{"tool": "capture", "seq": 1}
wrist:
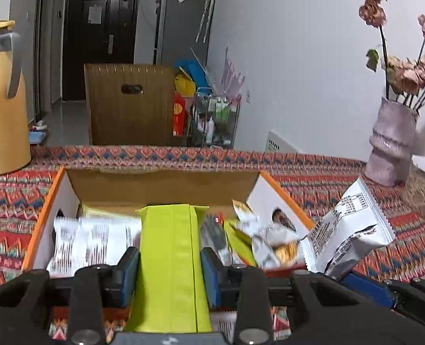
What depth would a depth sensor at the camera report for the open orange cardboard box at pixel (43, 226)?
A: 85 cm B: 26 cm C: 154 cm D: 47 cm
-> B
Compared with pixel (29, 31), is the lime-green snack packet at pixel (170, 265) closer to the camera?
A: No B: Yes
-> B
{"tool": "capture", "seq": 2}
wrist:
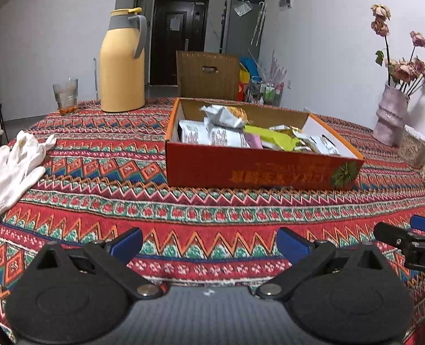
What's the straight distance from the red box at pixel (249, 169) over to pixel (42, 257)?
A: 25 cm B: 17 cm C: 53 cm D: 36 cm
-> A
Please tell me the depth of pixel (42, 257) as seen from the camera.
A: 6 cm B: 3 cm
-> A
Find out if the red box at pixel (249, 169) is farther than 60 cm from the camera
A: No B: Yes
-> A
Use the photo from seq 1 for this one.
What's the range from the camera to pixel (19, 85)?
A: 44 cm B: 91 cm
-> A
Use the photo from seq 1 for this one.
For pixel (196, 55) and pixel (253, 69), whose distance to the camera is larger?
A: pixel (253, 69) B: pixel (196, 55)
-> B
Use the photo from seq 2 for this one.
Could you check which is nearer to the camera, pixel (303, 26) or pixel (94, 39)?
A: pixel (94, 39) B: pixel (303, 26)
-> B
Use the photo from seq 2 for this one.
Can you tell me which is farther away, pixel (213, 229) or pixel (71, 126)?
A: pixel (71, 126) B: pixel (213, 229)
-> A
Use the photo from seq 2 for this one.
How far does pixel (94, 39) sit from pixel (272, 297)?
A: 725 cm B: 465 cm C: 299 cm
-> C
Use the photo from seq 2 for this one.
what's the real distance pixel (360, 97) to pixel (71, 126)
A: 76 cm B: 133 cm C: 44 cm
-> B
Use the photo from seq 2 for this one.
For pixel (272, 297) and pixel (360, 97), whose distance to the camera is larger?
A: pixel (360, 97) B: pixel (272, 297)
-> A
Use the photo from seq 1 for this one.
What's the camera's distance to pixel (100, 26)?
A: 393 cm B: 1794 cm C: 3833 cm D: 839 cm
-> A
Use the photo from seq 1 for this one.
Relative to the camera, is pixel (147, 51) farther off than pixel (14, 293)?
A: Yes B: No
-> A
